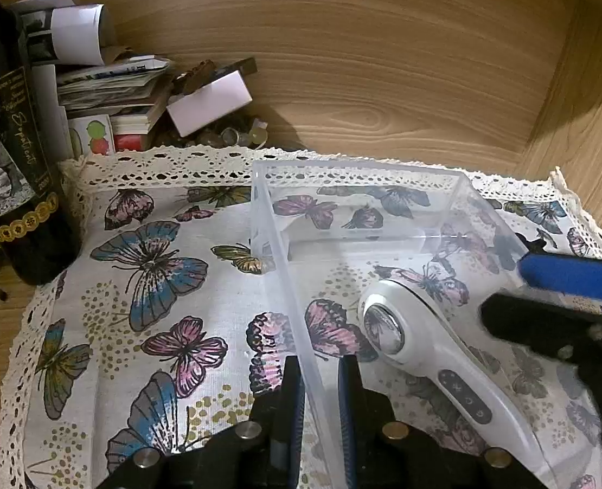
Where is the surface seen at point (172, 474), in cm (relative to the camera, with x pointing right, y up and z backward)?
(-3.3, -5.4, -6.2)

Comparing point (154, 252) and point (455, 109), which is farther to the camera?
point (455, 109)

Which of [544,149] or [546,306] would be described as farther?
[544,149]

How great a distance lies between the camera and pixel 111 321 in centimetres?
18.7

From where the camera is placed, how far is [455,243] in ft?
0.847

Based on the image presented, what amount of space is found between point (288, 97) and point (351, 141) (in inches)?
3.92

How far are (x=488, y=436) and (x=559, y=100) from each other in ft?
1.565

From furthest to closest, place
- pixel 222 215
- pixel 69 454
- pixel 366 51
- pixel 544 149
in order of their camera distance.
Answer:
pixel 544 149
pixel 366 51
pixel 222 215
pixel 69 454

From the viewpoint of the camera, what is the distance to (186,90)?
0.802ft

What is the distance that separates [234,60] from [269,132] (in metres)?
0.096

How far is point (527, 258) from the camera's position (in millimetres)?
129

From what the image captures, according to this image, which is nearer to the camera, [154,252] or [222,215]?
[154,252]

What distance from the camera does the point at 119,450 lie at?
128 millimetres

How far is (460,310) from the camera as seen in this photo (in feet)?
0.748

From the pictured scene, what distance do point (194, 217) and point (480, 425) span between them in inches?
9.87

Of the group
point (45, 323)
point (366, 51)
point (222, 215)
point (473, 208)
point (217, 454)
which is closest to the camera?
point (217, 454)

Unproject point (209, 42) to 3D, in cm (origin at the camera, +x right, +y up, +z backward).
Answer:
(-9.8, 21.3, -29.4)

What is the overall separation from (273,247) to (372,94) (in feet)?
0.985

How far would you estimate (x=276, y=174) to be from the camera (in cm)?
20.5

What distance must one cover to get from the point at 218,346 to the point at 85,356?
0.087 meters

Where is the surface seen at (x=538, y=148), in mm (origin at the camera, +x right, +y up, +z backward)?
(364, 162, -408)

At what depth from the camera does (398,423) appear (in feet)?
0.245

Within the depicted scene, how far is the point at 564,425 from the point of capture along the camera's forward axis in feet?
0.501
